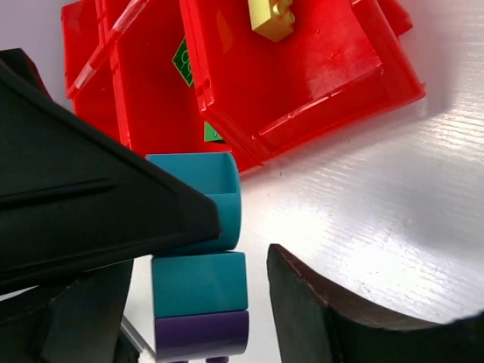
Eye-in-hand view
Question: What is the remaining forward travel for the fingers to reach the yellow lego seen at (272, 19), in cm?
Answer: 19.5 centimeters along the approach axis.

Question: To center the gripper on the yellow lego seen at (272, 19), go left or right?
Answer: Right, that's it.

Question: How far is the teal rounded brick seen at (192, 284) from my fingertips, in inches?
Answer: It measures 1.6 inches.

